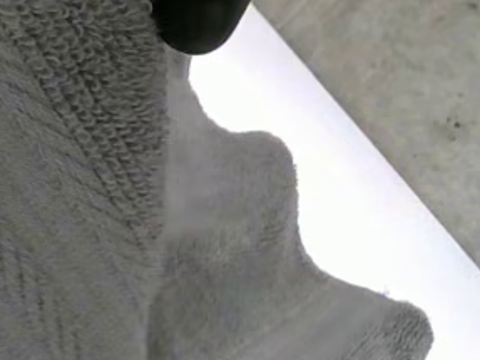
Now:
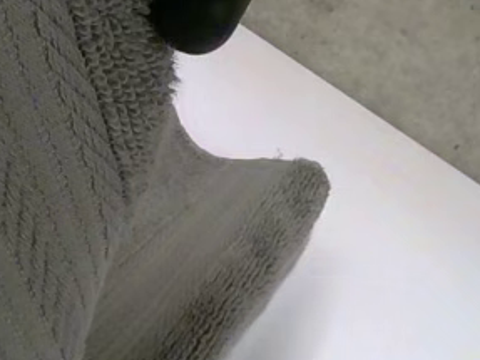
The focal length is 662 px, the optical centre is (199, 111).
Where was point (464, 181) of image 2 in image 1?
out of view
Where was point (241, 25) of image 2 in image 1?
[356, 127]
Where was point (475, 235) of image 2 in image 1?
out of view
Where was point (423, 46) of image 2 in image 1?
out of view
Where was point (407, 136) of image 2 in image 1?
out of view
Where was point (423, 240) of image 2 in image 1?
out of view
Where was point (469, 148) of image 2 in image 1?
out of view
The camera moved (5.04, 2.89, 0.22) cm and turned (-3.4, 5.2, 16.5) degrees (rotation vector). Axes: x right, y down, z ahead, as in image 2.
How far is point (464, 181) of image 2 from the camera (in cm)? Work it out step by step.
In image 1: out of view, so can't triangulate
Depth by eye ≈ 63.8 cm
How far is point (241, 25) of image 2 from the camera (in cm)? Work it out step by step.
In image 1: (356, 127)
Lens distortion: small
Corrected for the turn = (356, 127) rotated by (3.4, -5.2, -16.5) degrees = (287, 52)
Disparity in x = 287 - 241 = 46 px
Pixels from centre = 287 - 199 = 88 px
Depth = (focal length × move right - pixels from centre × move ahead) / disparity = (662 × 5.04 - 88 × 0.22) / 46 = (3336.48 - 19.36) / 46 = 3317.12 / 46 = 72.1 cm
